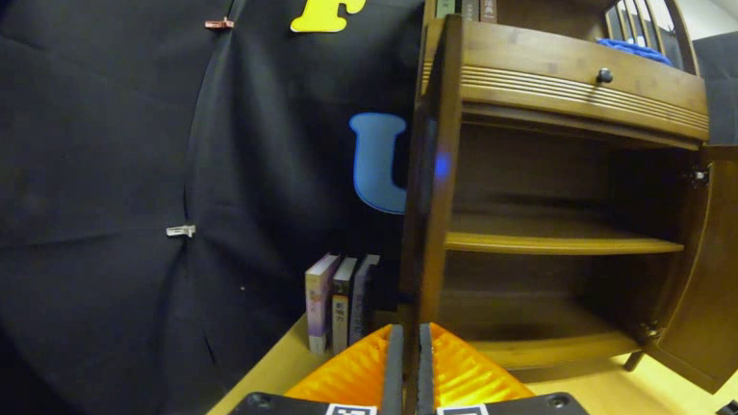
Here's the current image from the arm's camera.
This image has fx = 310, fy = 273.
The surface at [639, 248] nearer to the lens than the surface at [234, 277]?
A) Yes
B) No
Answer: A
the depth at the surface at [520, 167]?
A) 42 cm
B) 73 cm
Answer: B
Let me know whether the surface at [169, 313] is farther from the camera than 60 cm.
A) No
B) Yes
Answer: B
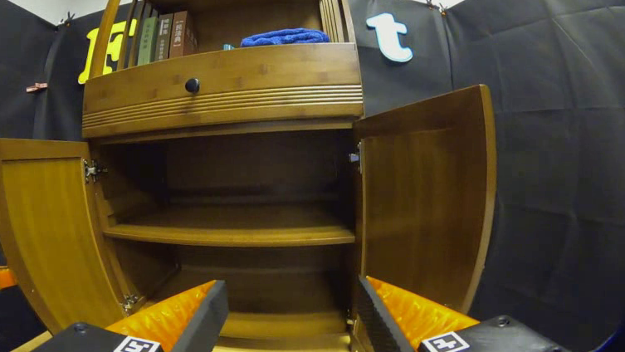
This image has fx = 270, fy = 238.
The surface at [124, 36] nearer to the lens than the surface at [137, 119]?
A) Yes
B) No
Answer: B
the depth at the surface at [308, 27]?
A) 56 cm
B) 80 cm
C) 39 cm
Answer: B
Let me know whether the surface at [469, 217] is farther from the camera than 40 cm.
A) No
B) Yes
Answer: A
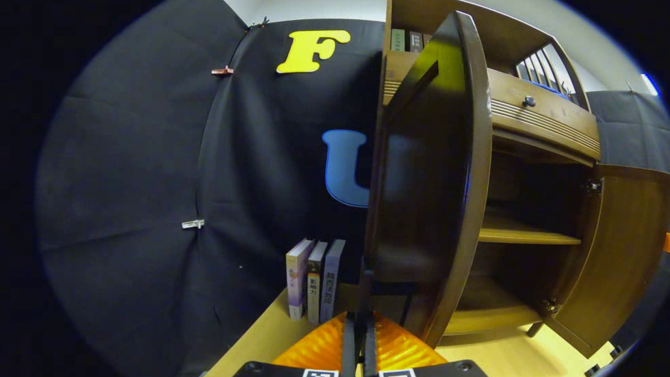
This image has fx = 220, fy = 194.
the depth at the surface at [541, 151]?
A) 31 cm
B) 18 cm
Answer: A
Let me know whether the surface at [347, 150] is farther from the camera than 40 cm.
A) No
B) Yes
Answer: B
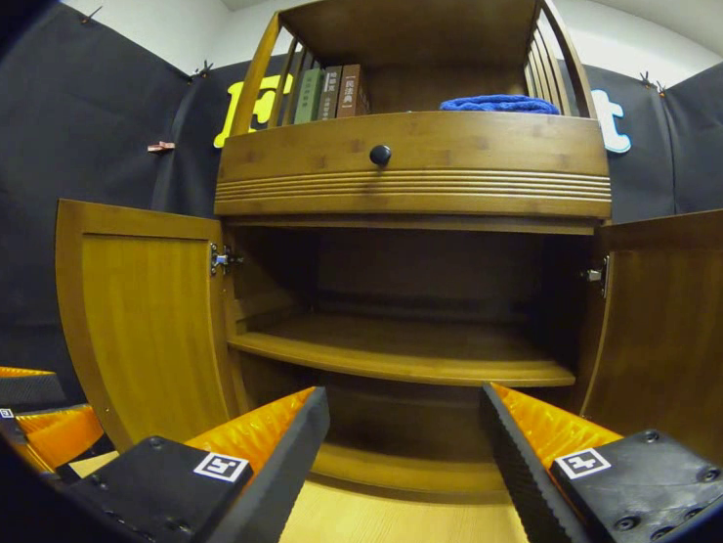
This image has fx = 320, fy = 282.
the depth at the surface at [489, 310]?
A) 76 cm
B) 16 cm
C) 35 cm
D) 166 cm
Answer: A
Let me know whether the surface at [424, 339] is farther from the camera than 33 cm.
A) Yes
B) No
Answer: A
